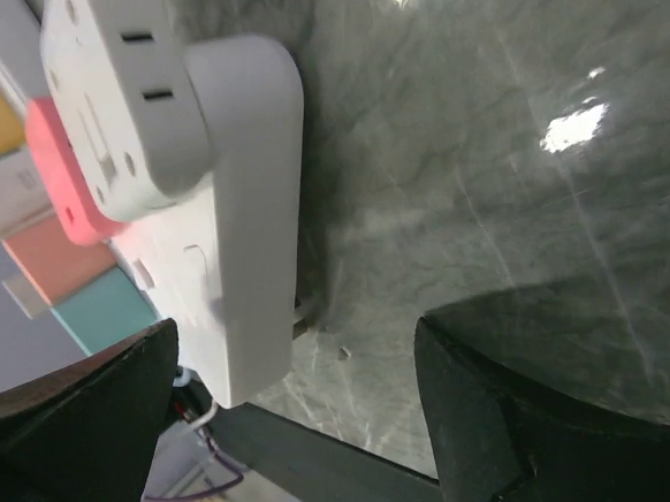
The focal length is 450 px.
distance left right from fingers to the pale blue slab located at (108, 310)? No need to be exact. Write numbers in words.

eleven centimetres left

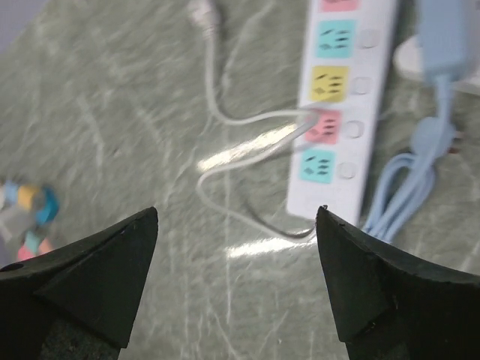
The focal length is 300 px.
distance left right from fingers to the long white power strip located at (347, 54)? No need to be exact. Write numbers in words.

ten centimetres right

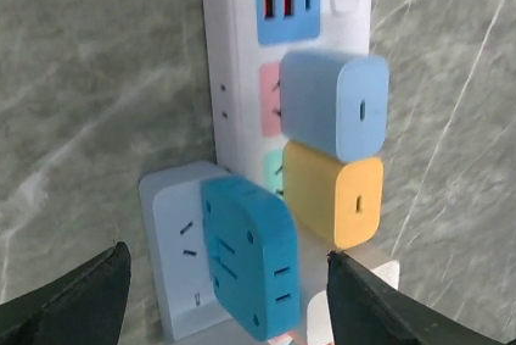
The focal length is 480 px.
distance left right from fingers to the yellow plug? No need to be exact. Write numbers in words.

four centimetres right

